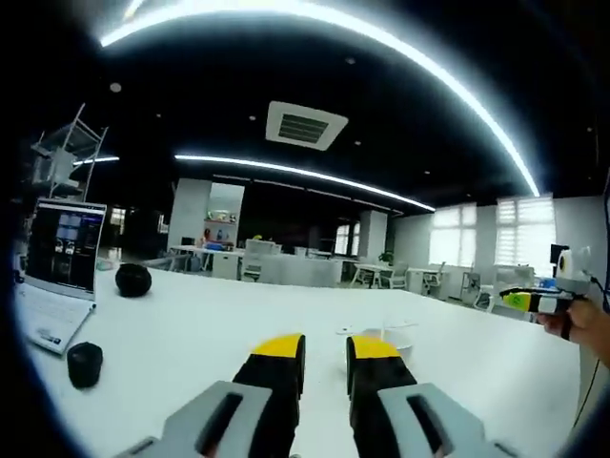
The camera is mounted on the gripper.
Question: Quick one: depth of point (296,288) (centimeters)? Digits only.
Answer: 99.7

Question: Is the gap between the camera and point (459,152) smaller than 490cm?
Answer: yes

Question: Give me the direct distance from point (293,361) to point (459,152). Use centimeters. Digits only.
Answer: 336.6

